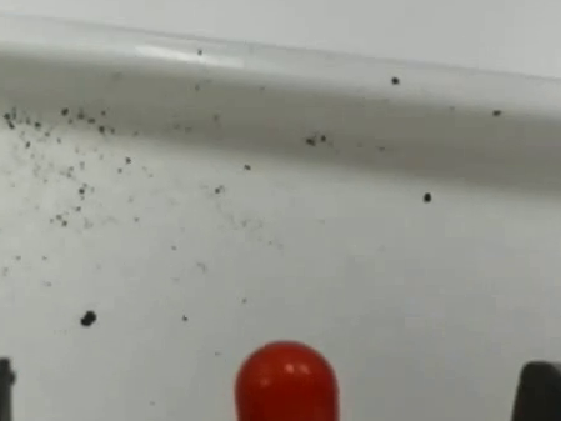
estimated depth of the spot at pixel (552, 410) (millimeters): 159
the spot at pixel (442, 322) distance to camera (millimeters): 259
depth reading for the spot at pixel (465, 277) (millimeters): 264
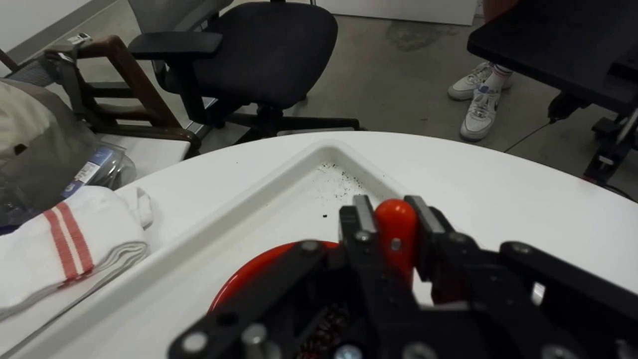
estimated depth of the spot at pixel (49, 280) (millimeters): 353
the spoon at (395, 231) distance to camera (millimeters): 150
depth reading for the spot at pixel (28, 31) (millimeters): 2382
